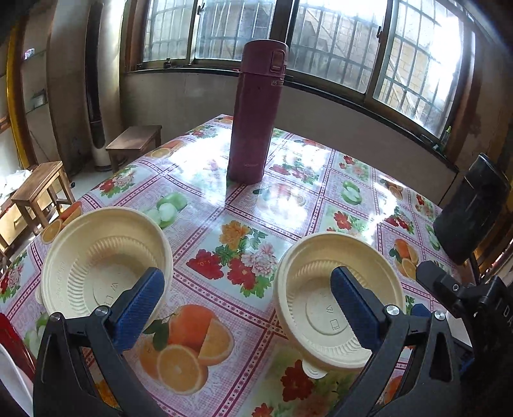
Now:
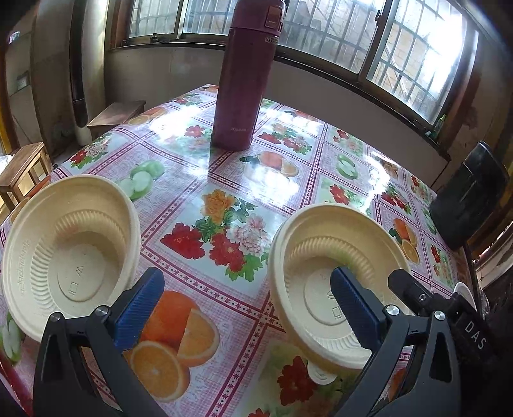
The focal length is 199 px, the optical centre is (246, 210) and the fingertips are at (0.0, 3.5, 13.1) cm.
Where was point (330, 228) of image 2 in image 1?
[330, 253]
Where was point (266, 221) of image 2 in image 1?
[276, 247]
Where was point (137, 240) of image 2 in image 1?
[169, 263]
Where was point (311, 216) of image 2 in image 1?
[313, 243]
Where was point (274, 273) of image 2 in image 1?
[277, 291]
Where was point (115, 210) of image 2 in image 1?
[146, 237]
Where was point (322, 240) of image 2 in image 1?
[323, 263]
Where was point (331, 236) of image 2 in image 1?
[331, 259]
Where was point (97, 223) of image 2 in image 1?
[130, 247]
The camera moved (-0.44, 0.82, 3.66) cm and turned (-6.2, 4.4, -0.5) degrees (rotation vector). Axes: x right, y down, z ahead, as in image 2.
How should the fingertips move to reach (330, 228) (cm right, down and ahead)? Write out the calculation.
Match in image 1: (330, 253)
Lens distortion: too large to triangulate
Depth by eye ≈ 17.8 cm
Right of the camera ≈ 8.0 cm
Down from the camera ≈ 1.7 cm
From the fingertips = (right, down, depth) − fingertips = (8.0, 1.7, 17.8) − (0.0, 3.5, 13.1) = (8.0, -1.8, 4.7) cm
Between the fingers? no
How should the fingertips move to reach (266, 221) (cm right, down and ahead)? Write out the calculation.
Match in image 1: (276, 247)
Lens distortion: small
Without the rotation = (276, 247) rotated by (6.2, -4.4, 0.5) degrees = (260, 225)
Shift in x = 260 − 266 = -6 px, too small to triangulate
Depth by eye ≈ 20.5 cm
Right of the camera = (x − centre x) × depth / focal length = (266 − 246) × 20.5 / 199 = 2.1 cm
Down from the camera = (y − centre y) × depth / focal length = (221 − 210) × 20.5 / 199 = 1.1 cm
From the fingertips = (right, down, depth) − fingertips = (2.1, 1.1, 20.5) − (0.0, 3.5, 13.1) = (2.1, -2.4, 7.4) cm
Between the fingers? no
